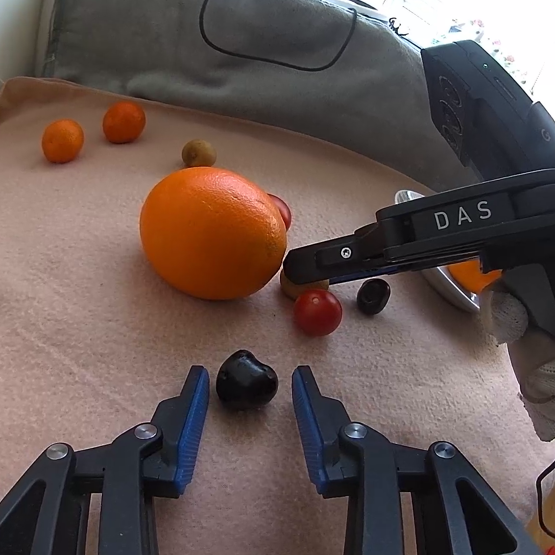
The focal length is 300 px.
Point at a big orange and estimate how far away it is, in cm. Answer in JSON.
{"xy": [211, 232], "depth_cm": 12.2}
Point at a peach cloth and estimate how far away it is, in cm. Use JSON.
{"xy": [21, 321], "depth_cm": 10.9}
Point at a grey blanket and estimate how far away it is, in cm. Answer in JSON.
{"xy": [358, 93], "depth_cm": 26.8}
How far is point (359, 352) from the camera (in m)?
0.159
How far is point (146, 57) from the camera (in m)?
0.244
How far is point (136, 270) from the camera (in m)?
0.149
